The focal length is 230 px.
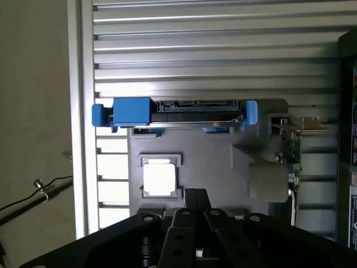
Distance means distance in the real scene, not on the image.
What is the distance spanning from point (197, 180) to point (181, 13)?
228 millimetres

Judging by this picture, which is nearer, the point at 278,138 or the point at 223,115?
the point at 223,115

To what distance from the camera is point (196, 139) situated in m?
0.315

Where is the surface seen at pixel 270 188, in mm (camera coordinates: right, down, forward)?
(69, 41, 175)

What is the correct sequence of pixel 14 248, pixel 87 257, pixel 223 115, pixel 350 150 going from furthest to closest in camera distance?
pixel 14 248, pixel 350 150, pixel 223 115, pixel 87 257

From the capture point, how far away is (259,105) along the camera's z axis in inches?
12.24

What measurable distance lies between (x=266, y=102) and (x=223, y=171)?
0.109 meters

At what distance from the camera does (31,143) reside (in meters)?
1.250

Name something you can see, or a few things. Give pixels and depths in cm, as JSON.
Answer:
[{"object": "cpu", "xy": [159, 179], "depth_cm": 30.7}]

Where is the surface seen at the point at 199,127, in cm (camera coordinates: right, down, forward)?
(2.8, -0.8, 31.4)

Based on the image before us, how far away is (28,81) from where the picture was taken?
1.234 meters

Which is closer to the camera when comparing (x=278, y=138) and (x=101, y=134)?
(x=278, y=138)

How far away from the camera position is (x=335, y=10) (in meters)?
0.298

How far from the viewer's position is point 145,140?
1.045 feet

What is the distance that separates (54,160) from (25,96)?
1.255 ft

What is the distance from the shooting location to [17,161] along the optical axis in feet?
4.145

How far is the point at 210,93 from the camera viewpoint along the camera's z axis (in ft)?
1.044

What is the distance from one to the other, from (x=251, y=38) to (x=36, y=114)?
1.272 metres
